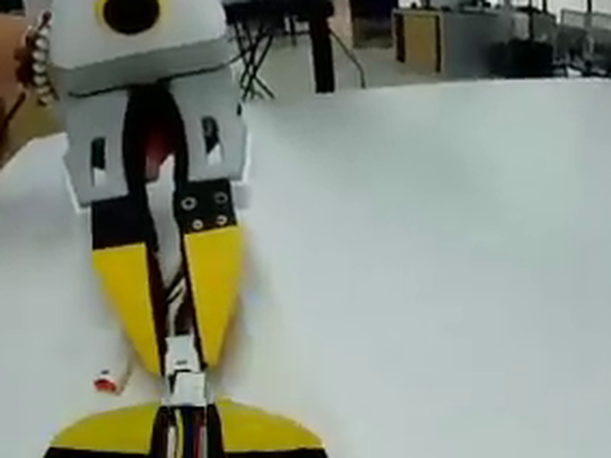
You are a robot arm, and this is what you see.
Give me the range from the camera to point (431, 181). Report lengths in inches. 13.0 in.
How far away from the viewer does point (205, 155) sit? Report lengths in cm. 17.8 cm.
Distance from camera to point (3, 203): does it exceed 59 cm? No.
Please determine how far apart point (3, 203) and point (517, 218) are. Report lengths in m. 0.396 m.
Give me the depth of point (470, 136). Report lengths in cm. 42.8 cm.
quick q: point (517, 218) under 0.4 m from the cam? Yes.
